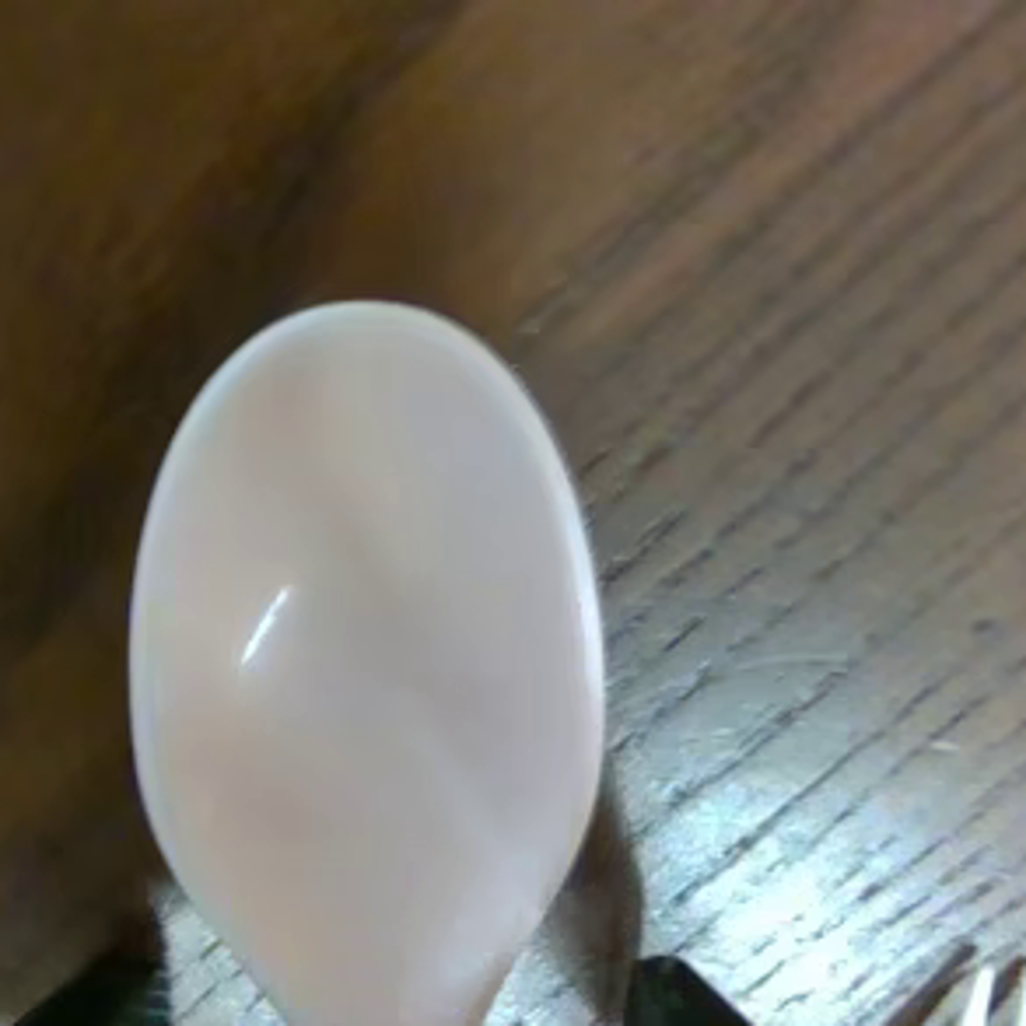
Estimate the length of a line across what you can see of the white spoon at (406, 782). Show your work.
Physical size ≈ 3.3 cm
Edge pixels: (141, 782), (593, 782)
Size in pixels = 593 − 141 = 452 px
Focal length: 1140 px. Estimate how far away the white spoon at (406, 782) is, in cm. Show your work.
Depth = focal length × physical size ÷ size in pixels = 1140 × 3.3 ÷ 452 = 8.3 cm
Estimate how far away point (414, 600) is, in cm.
7.7
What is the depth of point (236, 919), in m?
0.084
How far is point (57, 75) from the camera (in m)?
0.072
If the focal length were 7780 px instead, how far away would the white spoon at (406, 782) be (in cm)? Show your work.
Depth = focal length × physical size ÷ size in pixels = 7780 × 3.3 ÷ 452 = 56.8 cm
